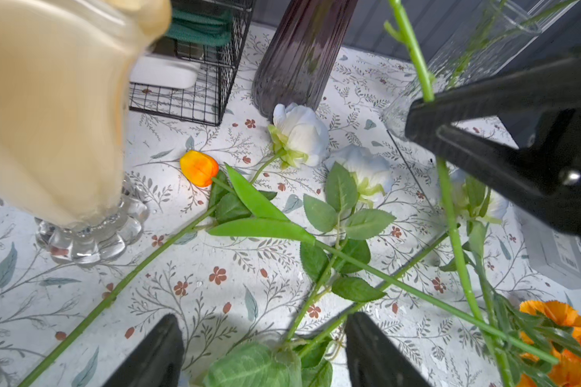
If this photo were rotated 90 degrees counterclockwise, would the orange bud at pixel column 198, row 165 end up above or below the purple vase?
below
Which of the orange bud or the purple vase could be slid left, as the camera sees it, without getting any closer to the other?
the orange bud
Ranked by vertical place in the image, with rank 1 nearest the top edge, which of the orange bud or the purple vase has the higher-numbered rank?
the orange bud
